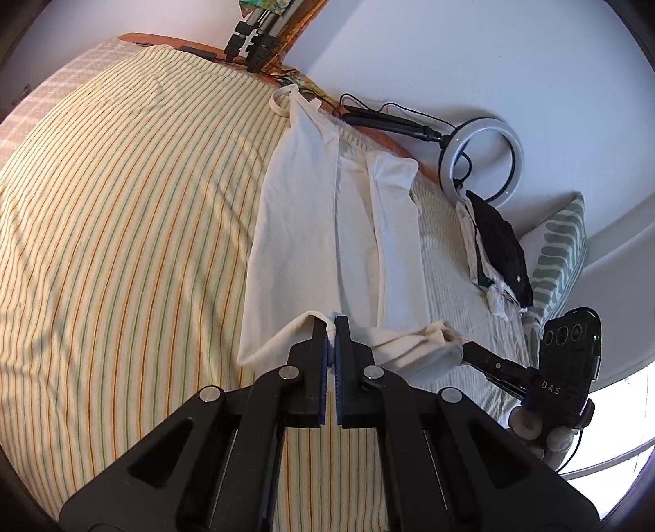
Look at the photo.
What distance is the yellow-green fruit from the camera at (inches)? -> not in this picture
Can you see the striped bedspread? Return a boolean. -> true
Find a long white garment. Give the pixel, then the depth in inches. -> x=310, y=228, 9.1 inches
